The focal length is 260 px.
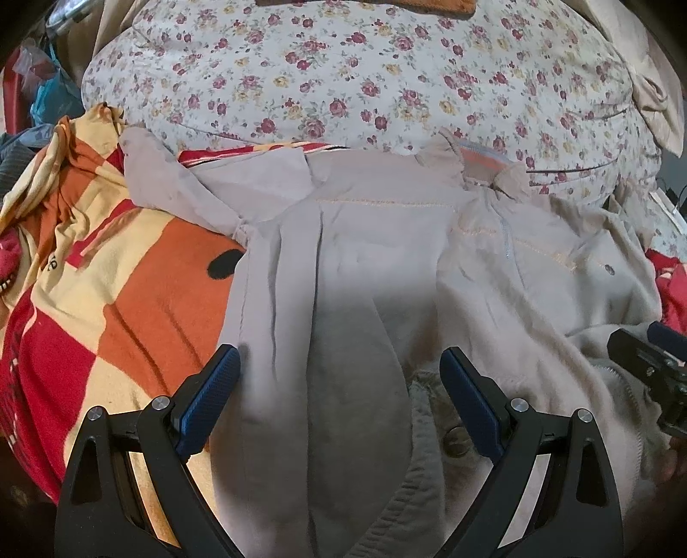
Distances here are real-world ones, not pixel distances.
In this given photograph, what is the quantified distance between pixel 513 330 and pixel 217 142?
461mm

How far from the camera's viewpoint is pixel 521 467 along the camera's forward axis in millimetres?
43

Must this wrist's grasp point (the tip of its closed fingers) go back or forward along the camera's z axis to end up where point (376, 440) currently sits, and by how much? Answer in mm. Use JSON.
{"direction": "back", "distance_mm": 33}

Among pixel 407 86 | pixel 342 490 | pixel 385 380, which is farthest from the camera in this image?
pixel 407 86

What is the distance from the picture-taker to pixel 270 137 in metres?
0.355

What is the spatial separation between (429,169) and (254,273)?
267 millimetres

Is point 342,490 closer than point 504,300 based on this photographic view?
Yes

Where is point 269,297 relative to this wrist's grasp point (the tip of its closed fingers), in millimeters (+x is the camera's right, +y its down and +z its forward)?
(-38, -27, 10)

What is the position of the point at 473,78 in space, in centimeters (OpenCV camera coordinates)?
(21.9, -33.6, 29.7)

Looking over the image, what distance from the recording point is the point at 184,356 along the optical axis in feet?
0.431

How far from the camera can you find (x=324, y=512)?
78 millimetres

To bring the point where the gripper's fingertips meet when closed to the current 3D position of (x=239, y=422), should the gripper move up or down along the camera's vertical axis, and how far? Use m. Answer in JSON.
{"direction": "down", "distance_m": 0.026}

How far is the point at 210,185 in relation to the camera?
234 millimetres

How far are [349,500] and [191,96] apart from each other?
0.551 meters

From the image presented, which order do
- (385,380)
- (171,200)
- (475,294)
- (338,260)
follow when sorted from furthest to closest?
(171,200)
(338,260)
(475,294)
(385,380)

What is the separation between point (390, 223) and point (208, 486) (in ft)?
0.656

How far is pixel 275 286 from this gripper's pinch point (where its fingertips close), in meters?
0.051

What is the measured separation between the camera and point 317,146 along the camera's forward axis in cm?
35.2

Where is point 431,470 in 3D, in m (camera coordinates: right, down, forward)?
(0.038, 0.077, 0.085)

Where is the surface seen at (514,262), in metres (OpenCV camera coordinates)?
(0.151, -0.018, 0.194)

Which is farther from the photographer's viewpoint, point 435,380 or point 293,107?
point 293,107

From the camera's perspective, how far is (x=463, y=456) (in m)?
0.088

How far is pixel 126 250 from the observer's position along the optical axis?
0.189 m

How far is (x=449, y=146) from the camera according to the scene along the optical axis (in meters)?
0.312

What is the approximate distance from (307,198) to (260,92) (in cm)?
27.0

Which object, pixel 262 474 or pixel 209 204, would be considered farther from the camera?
pixel 209 204

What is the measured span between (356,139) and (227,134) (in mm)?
208
